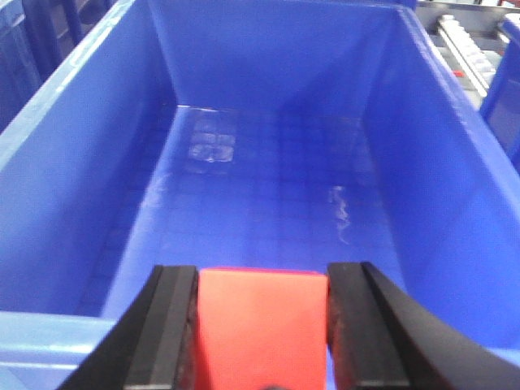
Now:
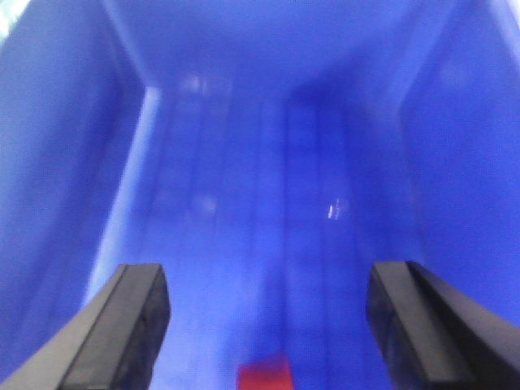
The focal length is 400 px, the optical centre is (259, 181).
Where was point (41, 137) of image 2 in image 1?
[119, 96]
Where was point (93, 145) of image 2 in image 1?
[143, 125]
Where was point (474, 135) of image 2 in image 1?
[401, 103]
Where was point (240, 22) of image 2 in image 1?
[247, 50]
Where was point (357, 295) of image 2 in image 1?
[330, 219]
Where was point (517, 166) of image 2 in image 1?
[422, 105]
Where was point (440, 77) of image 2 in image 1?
[384, 82]
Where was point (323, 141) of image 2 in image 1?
[307, 135]
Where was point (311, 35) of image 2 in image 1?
[296, 60]
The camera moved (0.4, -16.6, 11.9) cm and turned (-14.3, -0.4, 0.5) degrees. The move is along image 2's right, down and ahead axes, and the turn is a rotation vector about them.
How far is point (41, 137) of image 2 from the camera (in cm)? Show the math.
Same point in image 1: (119, 96)
Lens distortion: small
Without the rotation = (119, 96) rotated by (14.3, 0.4, -0.5) degrees = (108, -15)
Shift in y = -15 - 137 = -152 px
Pixels from centre = -15 - 181 = -196 px
Depth = (focal length * move down - pixels from centre * move ahead) / shift = (400 * (-16.6) - (-196) * 11.9) / (-152) = (-6640 - (-2332.4)) / (-152) = -4307.6 / (-152) = 28.3 cm
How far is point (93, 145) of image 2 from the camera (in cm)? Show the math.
Same point in image 1: (143, 125)
Lens distortion: small
Without the rotation = (143, 125) rotated by (14.3, 0.4, -0.5) degrees = (137, 19)
Shift in y = 19 - 145 = -126 px
Pixels from centre = 19 - 181 = -162 px
Depth = (focal length * move down - pixels from centre * move ahead) / shift = (400 * (-16.6) - (-162) * 11.9) / (-126) = (-6640 - (-1927.8)) / (-126) = -4712.2 / (-126) = 37.4 cm
